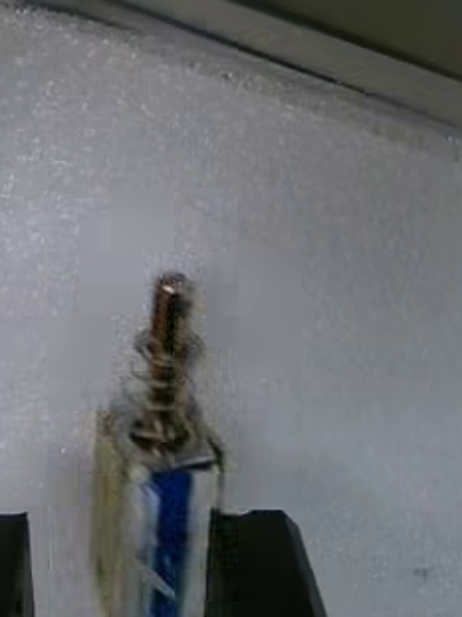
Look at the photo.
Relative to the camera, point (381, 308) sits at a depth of 125 millimetres.
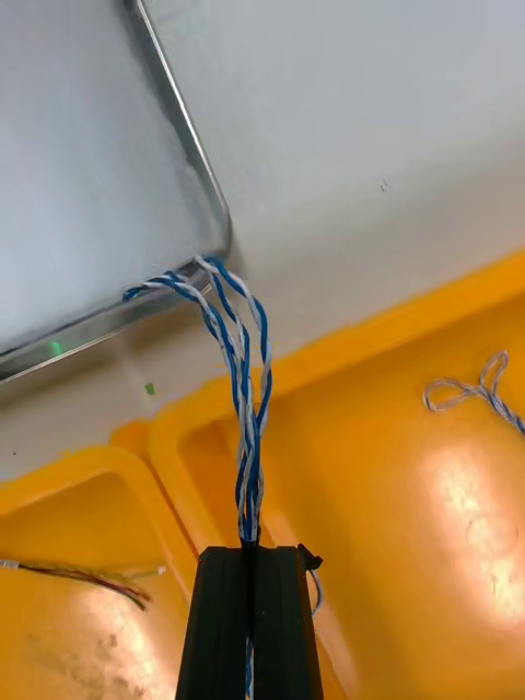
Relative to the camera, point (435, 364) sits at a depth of 260 millimetres.
